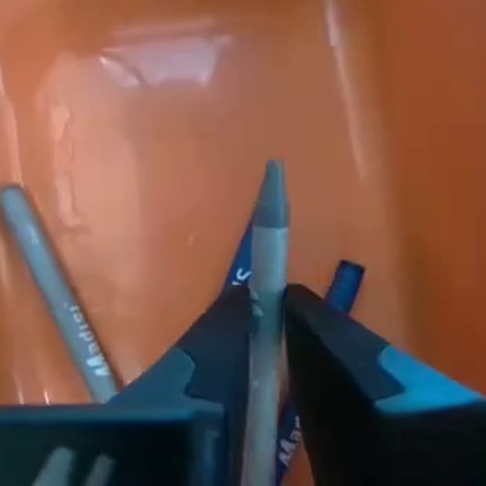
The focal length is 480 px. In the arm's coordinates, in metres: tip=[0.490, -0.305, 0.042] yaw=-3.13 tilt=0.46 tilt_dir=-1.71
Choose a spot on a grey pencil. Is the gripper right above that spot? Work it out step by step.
Grey pencil: at (270, 229)
Spot straight below the gripper: (254, 296)
Offset right in the image ≈ -0.002 m
Offset up in the image ≈ 0.017 m
Image right, in the arm's axes = (cos(yaw), sin(yaw)) = (cos(-3.13), sin(-3.13)) = (-1.000, -0.012)
Image up, in the arm's axes = (-sin(yaw), cos(yaw)) = (0.012, -1.000)
Move = offset right * image right + offset up * image up = -0.002 * (-1.000, -0.012) + 0.017 * (0.012, -1.000) = (0.002, -0.017) m
Target = tip + move = (0.490, -0.305) + (0.002, -0.017) = (0.492, -0.322) m
Length of the move = sqrt(0.002^2 + (-0.017)^2) = 0.017 m
Lined up (within 0.02 m)? 0.017 < 0.02, so yes
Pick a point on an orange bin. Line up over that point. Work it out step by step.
Orange bin: at (452, 149)
Spot straight below the gripper: (254, 296)
Offset right in the image ≈ 0.042 m
Offset up in the image ≈ 0.037 m
Image right, in the arm's axes = (cos(yaw), sin(yaw)) = (cos(-3.13), sin(-3.13)) = (-1.000, -0.012)
Image up, in the arm's axes = (-sin(yaw), cos(yaw)) = (0.012, -1.000)
Move = offset right * image right + offset up * image up = 0.042 * (-1.000, -0.012) + 0.037 * (0.012, -1.000) = (-0.042, -0.038) m
Target = tip + move = (0.490, -0.305) + (-0.042, -0.038) = (0.448, -0.343) m
Length of the move = sqrt((-0.042)^2 + (-0.038)^2) = 0.057 m
Lined up to begin with (within 0.02 m)? 0.057 >= 0.02, so no
